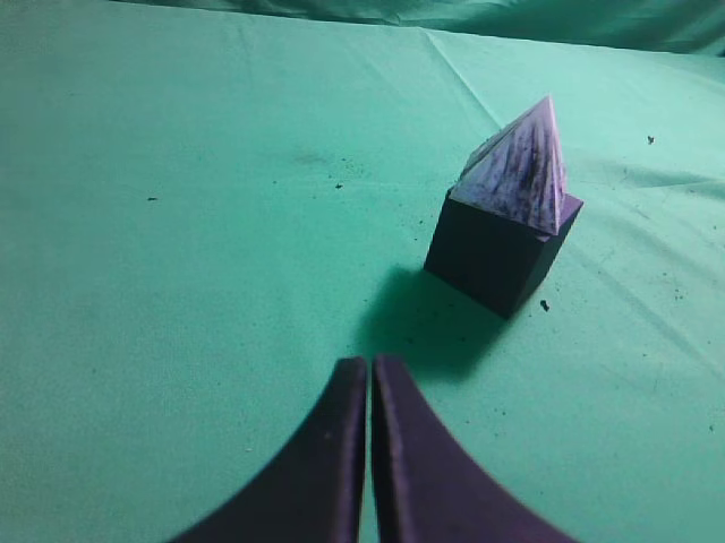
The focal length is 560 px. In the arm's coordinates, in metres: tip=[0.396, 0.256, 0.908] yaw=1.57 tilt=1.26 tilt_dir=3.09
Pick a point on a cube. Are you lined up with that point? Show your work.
Cube: at (497, 252)
Spot straight below the gripper: below the image
Gap right in the image ≈ 0.075 m
Gap up in the image ≈ 0.141 m
Image right, in the arm's axes = (cos(yaw), sin(yaw)) = (cos(1.57), sin(1.57)) = (0.001, 1.000)
Image up, in the arm's axes = (-sin(yaw), cos(yaw)) = (-1.000, 0.001)
Move = gap right · image right + gap up · image up = 0.075 · (0.001, 1.000) + 0.141 · (-1.000, 0.001) = (-0.141, 0.075) m
Target = tip + move = (0.396, 0.256) + (-0.141, 0.075) = (0.255, 0.331) m
Length of the move = √((-0.141)² + 0.075²) = 0.160 m
Lined up (within 0.02 m)? 0.160 ≥ 0.02, so no
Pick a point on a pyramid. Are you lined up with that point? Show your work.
Pyramid: at (520, 170)
Spot straight below the gripper: below the image
Gap right in the image ≈ 0.076 m
Gap up in the image ≈ 0.155 m
Image right, in the arm's axes = (cos(yaw), sin(yaw)) = (cos(1.57), sin(1.57)) = (0.001, 1.000)
Image up, in the arm's axes = (-sin(yaw), cos(yaw)) = (-1.000, 0.001)
Move = gap right · image right + gap up · image up = 0.076 · (0.001, 1.000) + 0.155 · (-1.000, 0.001) = (-0.155, 0.076) m
Target = tip + move = (0.396, 0.256) + (-0.155, 0.076) = (0.241, 0.332) m
Length of the move = √((-0.155)² + 0.076²) = 0.173 m
Lined up (within 0.02 m)? 0.173 ≥ 0.02, so no
